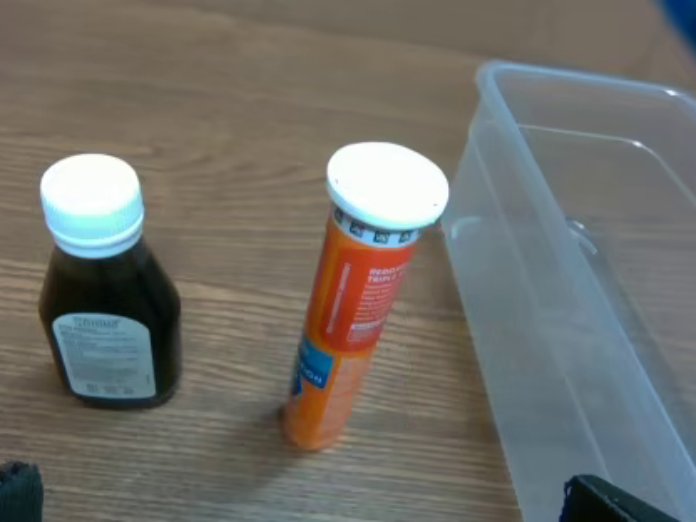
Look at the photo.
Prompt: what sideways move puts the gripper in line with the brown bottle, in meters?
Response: left by 0.064

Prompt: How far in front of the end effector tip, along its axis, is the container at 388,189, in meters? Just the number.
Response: 0.071

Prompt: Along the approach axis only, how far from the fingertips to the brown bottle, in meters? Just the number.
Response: 0.096

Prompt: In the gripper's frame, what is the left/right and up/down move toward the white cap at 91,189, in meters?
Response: left by 0.063, up by 0.030

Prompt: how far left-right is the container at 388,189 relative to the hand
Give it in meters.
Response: right by 0.024

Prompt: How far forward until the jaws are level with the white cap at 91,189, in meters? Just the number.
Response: 0.093

